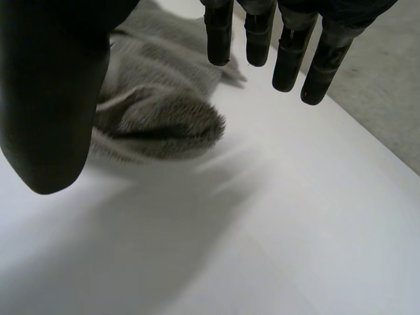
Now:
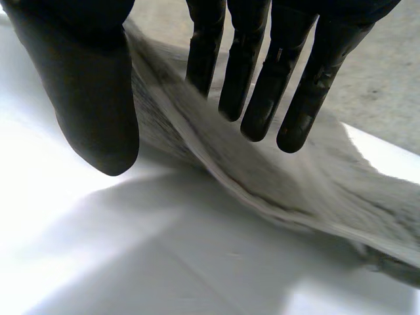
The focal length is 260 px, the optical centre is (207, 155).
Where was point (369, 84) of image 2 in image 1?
[352, 63]
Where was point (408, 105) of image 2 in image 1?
[374, 89]
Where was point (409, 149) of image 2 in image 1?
[362, 123]
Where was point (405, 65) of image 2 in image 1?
[383, 54]
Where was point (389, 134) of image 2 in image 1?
[352, 108]
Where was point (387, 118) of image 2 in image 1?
[355, 95]
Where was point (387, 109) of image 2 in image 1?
[358, 87]
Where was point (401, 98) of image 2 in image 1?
[371, 81]
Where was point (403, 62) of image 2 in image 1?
[383, 51]
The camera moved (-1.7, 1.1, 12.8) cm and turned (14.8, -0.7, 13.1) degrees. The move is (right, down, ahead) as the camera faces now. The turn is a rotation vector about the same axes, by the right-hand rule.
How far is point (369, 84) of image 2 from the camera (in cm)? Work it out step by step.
Match in image 1: (352, 63)
Lens distortion: small
Corrected for the turn = (352, 63) rotated by (-14.8, 0.7, -13.1) degrees = (330, 105)
Disparity in x = 330 - 369 = -39 px
Pixels from centre = 330 - 207 = 123 px
Depth = (focal length × move right - pixels from centre × move ahead) / disparity = (260 × (-1.7) - 123 × 12.8) / (-39) = (-442 - 1574.4) / (-39) = -2016.4 / (-39) = 51.7 cm
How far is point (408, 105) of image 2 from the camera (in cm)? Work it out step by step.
Match in image 1: (374, 89)
Lens distortion: small
Corrected for the turn = (374, 89) rotated by (-14.8, 0.7, -13.1) degrees = (359, 122)
Disparity in x = 359 - 408 = -49 px
Pixels from centre = 359 - 207 = 152 px
Depth = (focal length × move right - pixels from centre × move ahead) / disparity = (260 × (-1.7) - 152 × 12.8) / (-49) = (-442 - 1945.6) / (-49) = -2387.6 / (-49) = 48.7 cm
